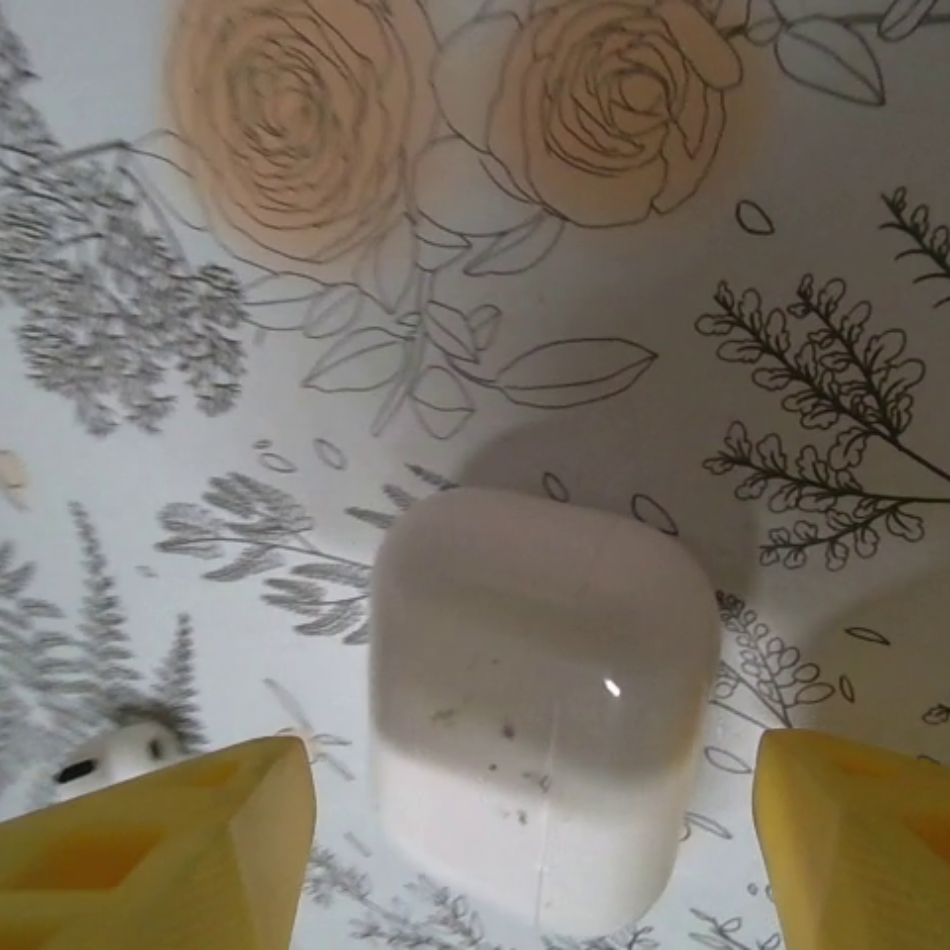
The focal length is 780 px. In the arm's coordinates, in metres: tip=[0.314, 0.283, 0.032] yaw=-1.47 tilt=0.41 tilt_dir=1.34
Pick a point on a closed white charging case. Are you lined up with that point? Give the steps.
Closed white charging case: at (539, 656)
Where the gripper would land: (534, 768)
Gap right in the picture ≈ 0.002 m
Gap up in the picture ≈ 0.017 m
Picture right, in the arm's axes = (cos(yaw), sin(yaw)) = (cos(-1.47), sin(-1.47)) = (0.101, -0.995)
Picture up, in the arm's axes = (-sin(yaw), cos(yaw)) = (0.995, 0.101)
Move = gap right × picture right + gap up × picture up = 0.002 × (0.101, -0.995) + 0.017 × (0.995, 0.101) = (0.017, 0.000) m
New position = tip + move = (0.314, 0.283) + (0.017, 0.000) = (0.331, 0.283) m
Distance to move = √(0.017² + 0.000²) = 0.017 m
Lined up (within 0.02 m)? 0.017 < 0.02, so yes
